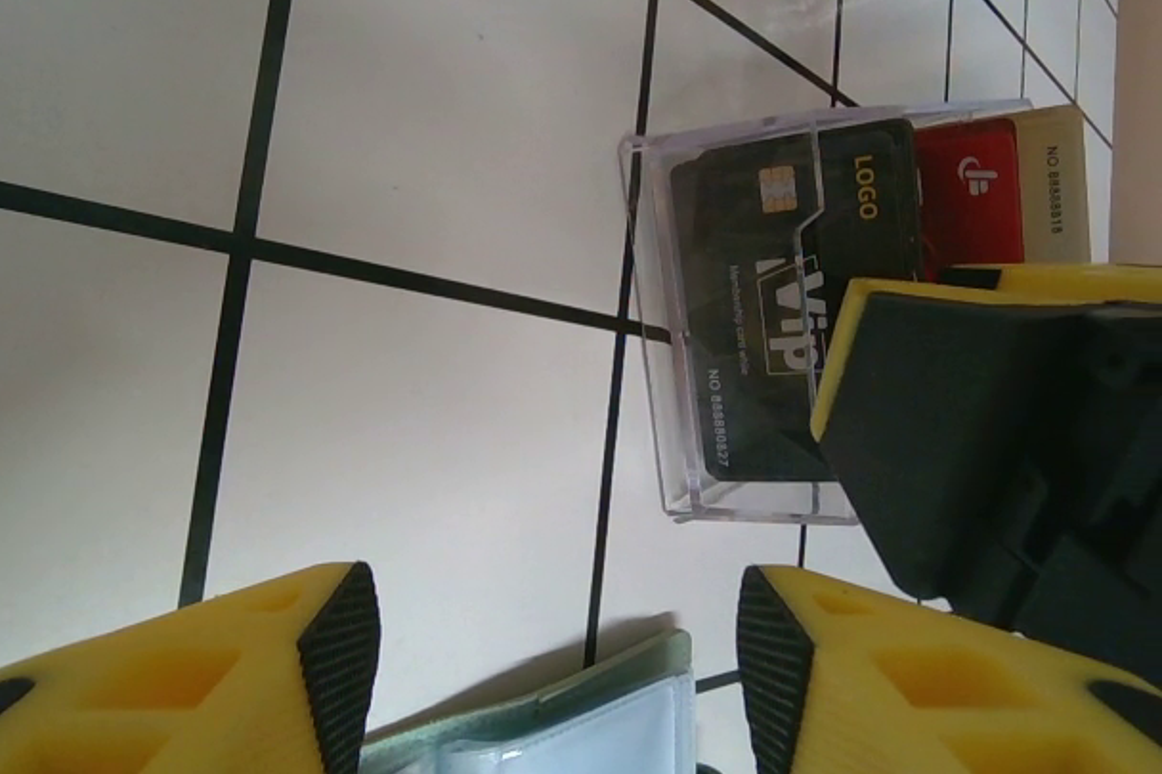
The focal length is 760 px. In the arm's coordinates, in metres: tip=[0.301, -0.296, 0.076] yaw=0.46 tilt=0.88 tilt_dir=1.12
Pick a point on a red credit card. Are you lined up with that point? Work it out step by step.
Red credit card: at (968, 161)
Where the gripper would land if it went straight down: (311, 511)
Error right in the image: about 0.151 m
Error up in the image: about 0.080 m
Image right, in the arm's axes = (cos(yaw), sin(yaw)) = (cos(0.46), sin(0.46)) = (0.896, 0.444)
Image up, in the arm's axes = (-sin(yaw), cos(yaw)) = (-0.444, 0.896)
Move = error right * image right + error up * image up = 0.151 * (0.896, 0.444) + 0.080 * (-0.444, 0.896) = (0.100, 0.139) m
Goal = tip + move = (0.301, -0.296) + (0.100, 0.139) = (0.401, -0.157) m
Distance to move = sqrt(0.100^2 + 0.139^2) = 0.171 m
Lined up (within 0.02 m)? 0.171 >= 0.02, so no
